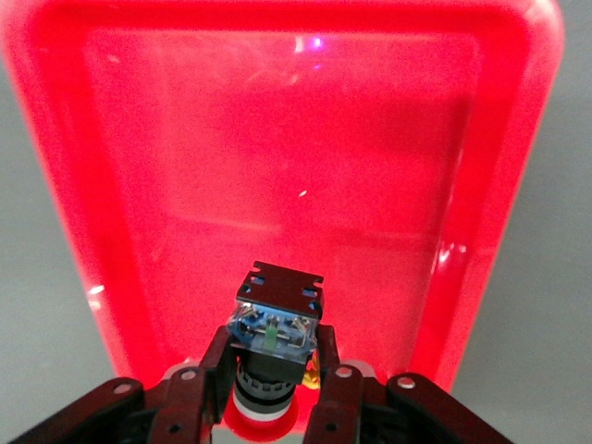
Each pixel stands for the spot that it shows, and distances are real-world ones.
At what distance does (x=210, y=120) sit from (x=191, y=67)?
0.031 meters

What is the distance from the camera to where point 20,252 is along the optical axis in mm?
274

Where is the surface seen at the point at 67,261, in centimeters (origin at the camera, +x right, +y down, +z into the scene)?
(-17.9, 2.7, 27.5)

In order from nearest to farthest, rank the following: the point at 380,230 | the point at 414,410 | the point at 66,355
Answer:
the point at 414,410 < the point at 380,230 < the point at 66,355

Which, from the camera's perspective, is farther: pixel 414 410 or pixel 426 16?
pixel 426 16

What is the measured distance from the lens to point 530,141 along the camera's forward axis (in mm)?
179

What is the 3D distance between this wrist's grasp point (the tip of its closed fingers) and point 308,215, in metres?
0.104

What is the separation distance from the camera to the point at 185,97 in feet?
0.685

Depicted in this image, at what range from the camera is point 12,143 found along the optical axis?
0.231 metres

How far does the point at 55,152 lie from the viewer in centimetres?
20.2

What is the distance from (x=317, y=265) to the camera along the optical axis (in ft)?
0.850

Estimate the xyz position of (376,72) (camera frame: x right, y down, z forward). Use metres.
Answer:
(0.042, -0.084, 0.195)

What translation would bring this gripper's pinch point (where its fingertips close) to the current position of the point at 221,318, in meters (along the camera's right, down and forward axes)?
(-0.053, 0.013, 0.127)

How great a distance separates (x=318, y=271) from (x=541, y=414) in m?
0.254

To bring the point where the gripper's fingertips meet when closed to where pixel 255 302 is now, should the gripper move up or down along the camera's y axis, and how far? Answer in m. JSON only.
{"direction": "up", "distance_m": 0.033}

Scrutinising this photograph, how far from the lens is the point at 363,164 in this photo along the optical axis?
221 mm

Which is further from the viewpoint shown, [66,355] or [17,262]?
[66,355]

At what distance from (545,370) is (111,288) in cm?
34.9

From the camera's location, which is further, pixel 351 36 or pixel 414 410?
pixel 351 36

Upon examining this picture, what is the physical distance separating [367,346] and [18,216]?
28.3 cm

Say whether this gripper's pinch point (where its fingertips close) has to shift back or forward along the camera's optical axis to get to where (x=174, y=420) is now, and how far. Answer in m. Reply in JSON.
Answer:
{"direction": "back", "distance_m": 0.076}

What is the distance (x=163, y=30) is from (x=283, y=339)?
0.173m

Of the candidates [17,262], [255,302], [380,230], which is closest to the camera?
[255,302]

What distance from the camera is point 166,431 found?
0.085 meters

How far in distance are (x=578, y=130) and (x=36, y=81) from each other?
11.70 inches

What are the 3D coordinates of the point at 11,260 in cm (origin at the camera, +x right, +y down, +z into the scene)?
(-22.5, 2.7, 27.8)

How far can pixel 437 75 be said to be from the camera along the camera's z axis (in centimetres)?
19.3
